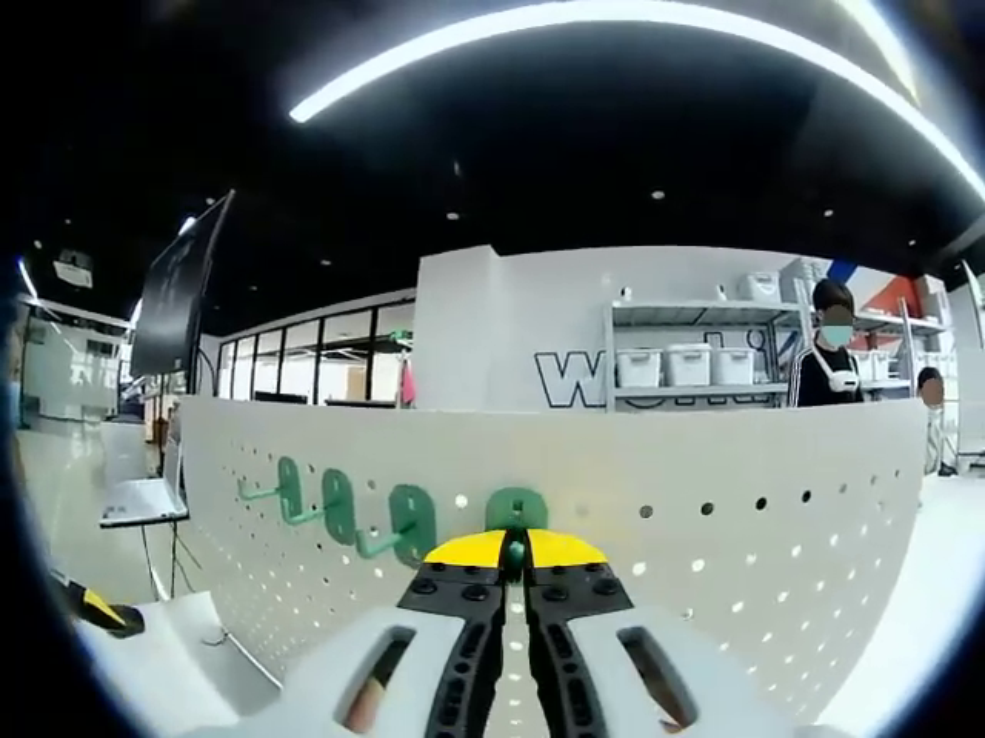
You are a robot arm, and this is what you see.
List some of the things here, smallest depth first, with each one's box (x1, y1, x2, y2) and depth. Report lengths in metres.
white storage bin: [711, 347, 756, 386]; 1.722 m
white storage bin: [737, 272, 782, 303]; 1.760 m
white storage bin: [665, 344, 711, 386]; 1.812 m
metal shelving unit: [603, 300, 803, 412]; 1.860 m
white storage bin: [617, 349, 662, 387]; 1.910 m

